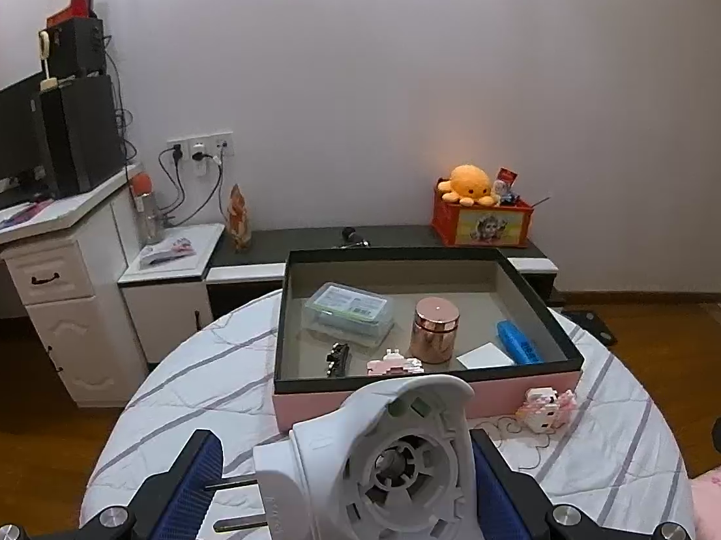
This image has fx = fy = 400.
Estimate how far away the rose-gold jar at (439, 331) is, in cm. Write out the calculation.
True size ≈ 4.3 cm
Opposite edges: (413, 327), (456, 334)
Apparent size = √((456 − 413)² + (334 − 327)²) = 44 px
Depth = focal length × true size / apparent size = 400 × 4.3 / 44 = 39.1 cm
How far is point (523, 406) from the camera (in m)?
0.32
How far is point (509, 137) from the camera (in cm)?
130.4
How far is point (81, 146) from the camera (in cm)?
94.5
